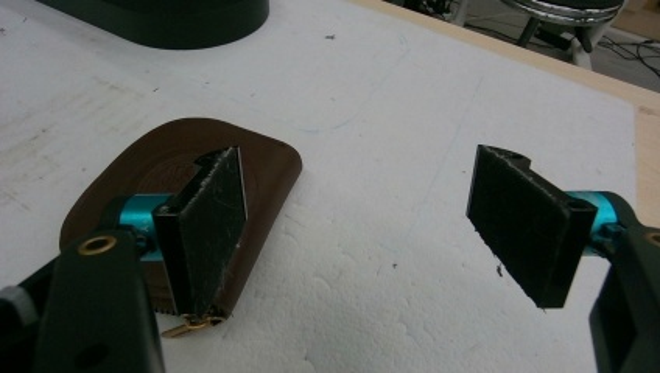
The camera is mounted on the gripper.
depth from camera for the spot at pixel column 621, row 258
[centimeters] 6.8 centimeters
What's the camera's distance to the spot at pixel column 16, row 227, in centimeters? 17.2 centimeters
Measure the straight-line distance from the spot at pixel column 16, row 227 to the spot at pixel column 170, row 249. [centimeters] 15.4 centimeters
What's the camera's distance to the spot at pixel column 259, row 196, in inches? 6.7 inches
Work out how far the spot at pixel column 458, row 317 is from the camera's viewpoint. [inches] 6.4 inches
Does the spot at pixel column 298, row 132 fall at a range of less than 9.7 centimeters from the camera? no
